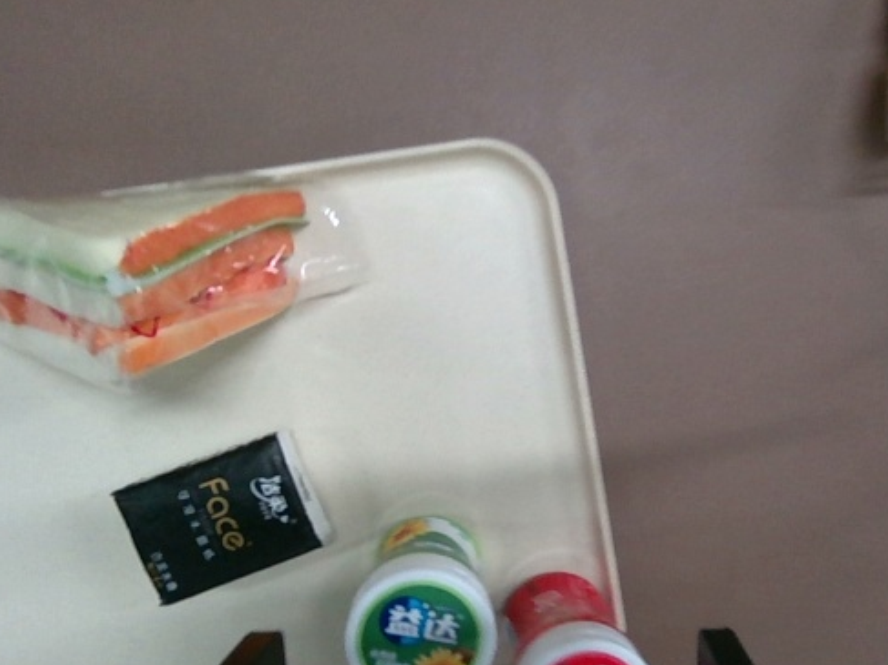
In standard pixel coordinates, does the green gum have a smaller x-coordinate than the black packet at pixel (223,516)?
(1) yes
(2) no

2

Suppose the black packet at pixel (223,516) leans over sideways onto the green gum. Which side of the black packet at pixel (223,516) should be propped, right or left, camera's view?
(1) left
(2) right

2

